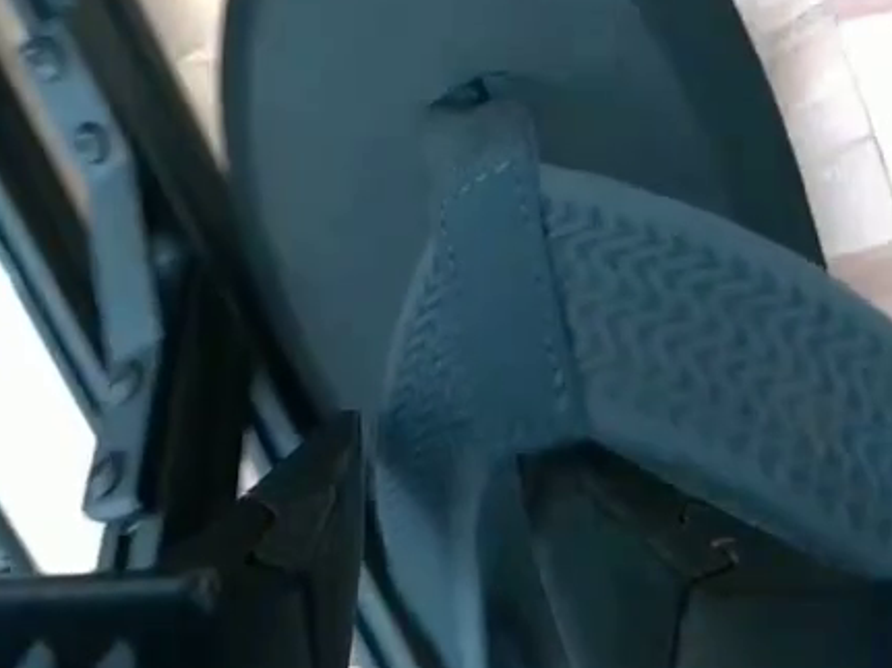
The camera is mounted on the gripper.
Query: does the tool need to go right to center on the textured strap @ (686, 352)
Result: Yes.
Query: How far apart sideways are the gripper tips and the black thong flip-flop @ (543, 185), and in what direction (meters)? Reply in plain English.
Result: To line the gripper up with the black thong flip-flop @ (543, 185), it needs to move 0.012 m right.
